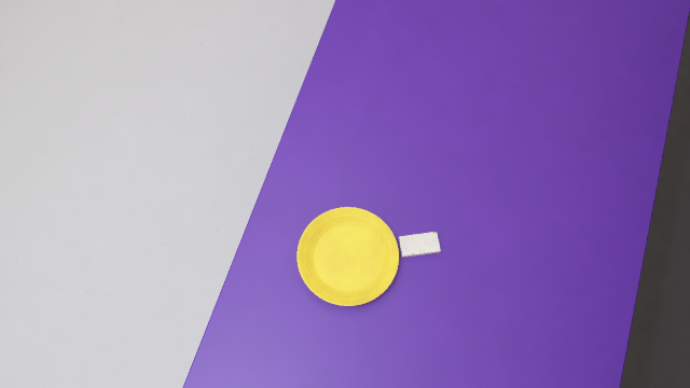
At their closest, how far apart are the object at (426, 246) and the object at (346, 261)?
0.009 m.
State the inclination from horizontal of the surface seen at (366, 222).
32 deg.
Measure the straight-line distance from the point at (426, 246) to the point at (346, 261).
0.130 m.
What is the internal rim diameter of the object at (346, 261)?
0.155 m.
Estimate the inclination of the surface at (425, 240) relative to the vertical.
90 deg.
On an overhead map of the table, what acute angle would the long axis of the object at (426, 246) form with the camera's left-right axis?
8 deg.
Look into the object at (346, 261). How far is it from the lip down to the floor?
0.015 m.
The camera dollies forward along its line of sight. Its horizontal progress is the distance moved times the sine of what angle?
20 deg.
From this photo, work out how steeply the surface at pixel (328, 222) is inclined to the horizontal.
32 deg.
